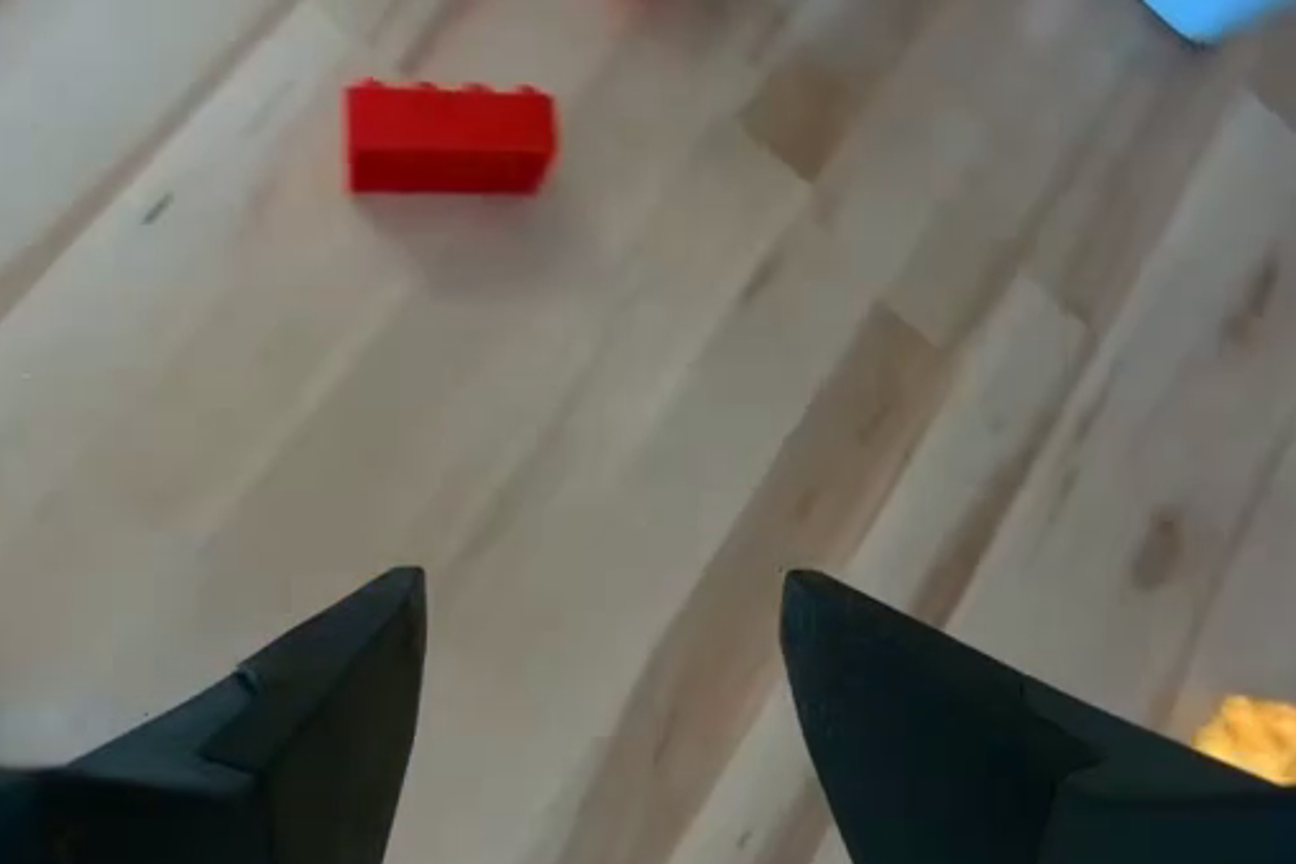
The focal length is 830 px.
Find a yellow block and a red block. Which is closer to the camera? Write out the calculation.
Yellow block: pixel (1279, 740), depth ≈ 29.2 cm
Red block: pixel (438, 139), depth ≈ 24.5 cm
Depths: 24.5 < 29.2
Closer: red block
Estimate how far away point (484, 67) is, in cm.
28.2
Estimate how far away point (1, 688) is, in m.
0.233
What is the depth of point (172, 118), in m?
0.259
